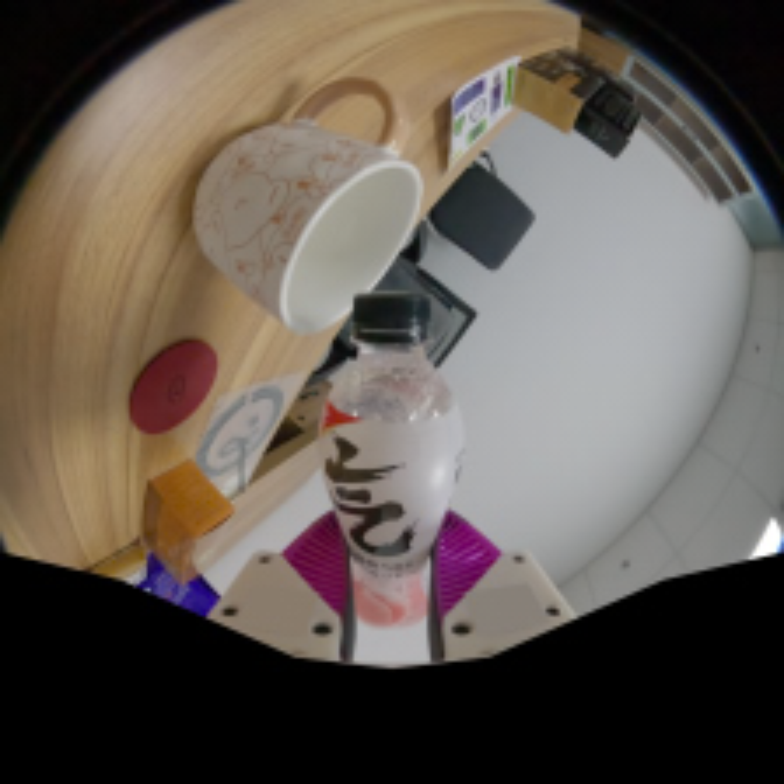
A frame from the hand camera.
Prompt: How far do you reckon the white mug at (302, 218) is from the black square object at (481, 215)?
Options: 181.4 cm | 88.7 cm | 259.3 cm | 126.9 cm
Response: 126.9 cm

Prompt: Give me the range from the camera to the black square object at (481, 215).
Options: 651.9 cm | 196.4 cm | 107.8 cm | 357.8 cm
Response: 107.8 cm

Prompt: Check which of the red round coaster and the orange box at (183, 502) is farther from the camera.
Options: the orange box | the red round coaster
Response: the orange box

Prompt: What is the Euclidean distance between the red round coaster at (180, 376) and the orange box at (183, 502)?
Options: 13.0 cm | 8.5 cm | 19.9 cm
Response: 13.0 cm

